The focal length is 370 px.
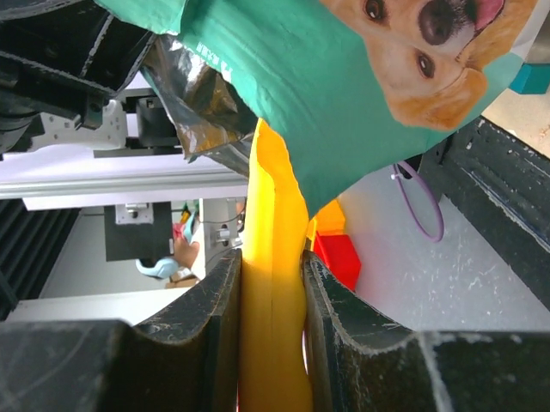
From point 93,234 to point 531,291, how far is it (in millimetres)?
3891

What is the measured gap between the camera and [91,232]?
3688 millimetres

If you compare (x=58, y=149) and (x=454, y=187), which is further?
(x=58, y=149)

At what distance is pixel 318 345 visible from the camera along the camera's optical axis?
0.089 metres

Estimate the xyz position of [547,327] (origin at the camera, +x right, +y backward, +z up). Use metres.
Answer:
(0.246, -0.329, -0.109)

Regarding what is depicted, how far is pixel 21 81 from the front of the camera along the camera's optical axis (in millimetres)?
195

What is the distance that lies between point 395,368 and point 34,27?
0.219 metres

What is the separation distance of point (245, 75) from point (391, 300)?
59.8cm

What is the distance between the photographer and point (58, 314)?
2870mm

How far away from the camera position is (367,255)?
779mm

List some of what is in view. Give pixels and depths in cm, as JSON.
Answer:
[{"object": "golden dog", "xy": [421, 51], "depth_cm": 17.7}, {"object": "yellow scoop", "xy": [272, 258], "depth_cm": 12.4}]

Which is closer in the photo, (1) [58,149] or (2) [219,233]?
(1) [58,149]

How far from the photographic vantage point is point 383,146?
0.179m

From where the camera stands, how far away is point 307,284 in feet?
0.368

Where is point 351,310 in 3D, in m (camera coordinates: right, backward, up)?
(0.018, -0.086, -0.024)

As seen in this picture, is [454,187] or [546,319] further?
[454,187]

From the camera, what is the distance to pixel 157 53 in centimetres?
21.5

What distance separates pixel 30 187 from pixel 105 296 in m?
2.507
